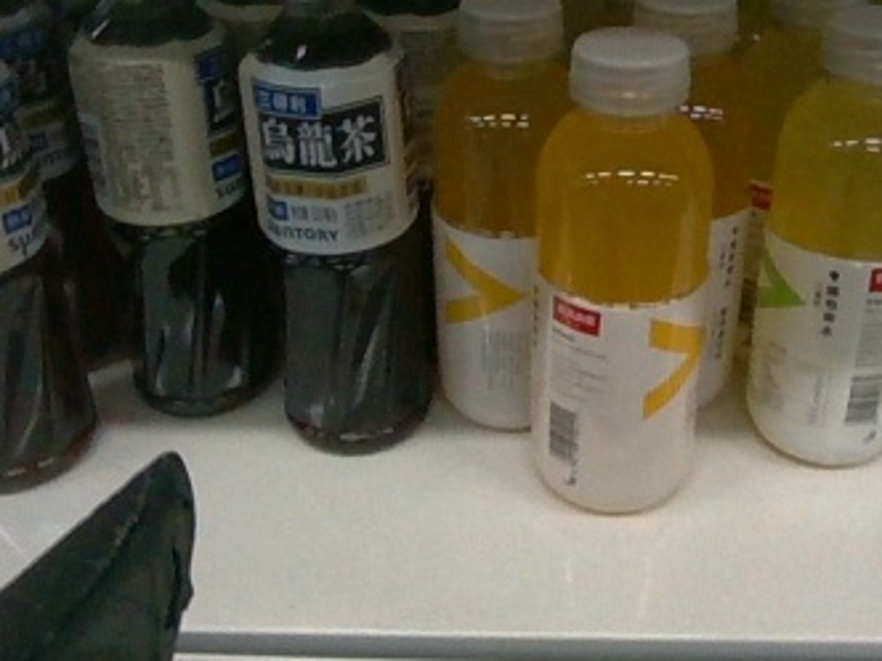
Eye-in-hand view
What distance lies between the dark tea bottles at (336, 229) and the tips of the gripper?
308 mm
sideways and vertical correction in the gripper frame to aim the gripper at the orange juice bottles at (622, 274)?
right 19 mm, down 123 mm
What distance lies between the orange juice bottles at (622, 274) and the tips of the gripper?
266 mm
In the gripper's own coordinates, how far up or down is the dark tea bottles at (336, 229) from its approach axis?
down 124 mm
